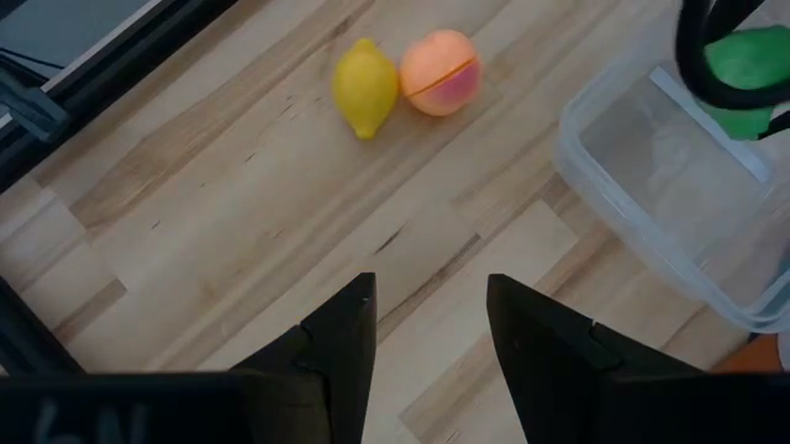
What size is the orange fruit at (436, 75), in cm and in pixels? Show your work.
True size ≈ 5.0 cm
Edge pixels: (405, 96), (475, 51)
Size in pixels = √((475 − 405)² + (96 − 51)²) = 83 px
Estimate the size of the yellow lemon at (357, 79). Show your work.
True size ≈ 4.6 cm
Edge pixels: (339, 59), (388, 115)
Size in pixels = √((388 − 339)² + (115 − 59)²) = 74 px
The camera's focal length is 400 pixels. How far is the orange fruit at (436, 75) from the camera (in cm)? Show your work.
Depth = focal length × true size ÷ size in pixels = 400 × 5.0 ÷ 83 = 24.1 cm
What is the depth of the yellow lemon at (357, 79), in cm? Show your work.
Depth = focal length × true size ÷ size in pixels = 400 × 4.6 ÷ 74 = 24.9 cm
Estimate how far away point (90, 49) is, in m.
0.27
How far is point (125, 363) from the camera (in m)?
0.26
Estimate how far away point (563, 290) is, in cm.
27.8
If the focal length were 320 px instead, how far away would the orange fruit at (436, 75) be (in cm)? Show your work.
Depth = focal length × true size ÷ size in pixels = 320 × 5.0 ÷ 83 = 19.3 cm
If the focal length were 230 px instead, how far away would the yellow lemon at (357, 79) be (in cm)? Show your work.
Depth = focal length × true size ÷ size in pixels = 230 × 4.6 ÷ 74 = 14.3 cm
